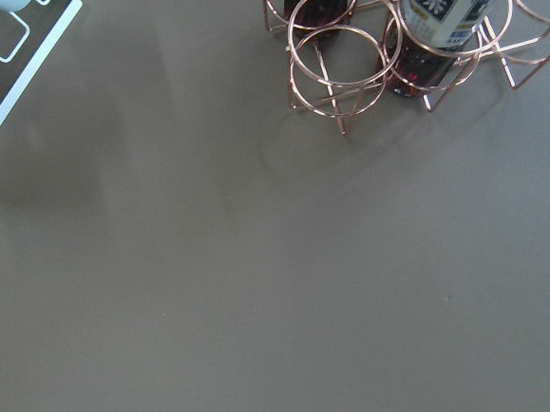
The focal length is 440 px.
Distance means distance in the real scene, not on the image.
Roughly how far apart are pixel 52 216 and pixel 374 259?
32.3cm

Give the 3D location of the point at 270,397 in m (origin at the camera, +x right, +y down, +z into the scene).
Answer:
(-0.004, 0.177, 0.405)

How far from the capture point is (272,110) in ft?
1.505

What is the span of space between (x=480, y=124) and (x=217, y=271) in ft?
0.991

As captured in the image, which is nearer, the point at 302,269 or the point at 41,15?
the point at 302,269

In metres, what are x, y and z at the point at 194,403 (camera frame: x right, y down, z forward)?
(-0.075, 0.184, 0.407)

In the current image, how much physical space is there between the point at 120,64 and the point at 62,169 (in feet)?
0.417

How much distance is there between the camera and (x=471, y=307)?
16.17 inches

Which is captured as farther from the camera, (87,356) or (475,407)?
(87,356)

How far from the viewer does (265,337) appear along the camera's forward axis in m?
0.415

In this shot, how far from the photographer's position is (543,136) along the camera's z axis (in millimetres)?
438

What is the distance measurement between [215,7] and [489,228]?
36.7cm

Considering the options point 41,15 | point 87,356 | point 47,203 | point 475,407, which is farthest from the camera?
point 41,15

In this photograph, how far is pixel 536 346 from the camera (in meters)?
0.401

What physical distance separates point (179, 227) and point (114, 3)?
0.262 meters

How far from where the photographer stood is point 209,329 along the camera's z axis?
419 mm

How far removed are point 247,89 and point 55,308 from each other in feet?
0.949

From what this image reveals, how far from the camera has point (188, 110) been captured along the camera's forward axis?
464 mm

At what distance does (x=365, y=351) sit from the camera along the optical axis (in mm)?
408

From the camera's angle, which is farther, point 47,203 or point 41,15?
point 41,15

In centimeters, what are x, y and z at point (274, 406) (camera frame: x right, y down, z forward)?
(-0.1, 18.5, 40.3)

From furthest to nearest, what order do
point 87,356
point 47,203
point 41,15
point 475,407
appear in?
point 41,15 → point 47,203 → point 87,356 → point 475,407

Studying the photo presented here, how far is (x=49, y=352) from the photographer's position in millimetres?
423
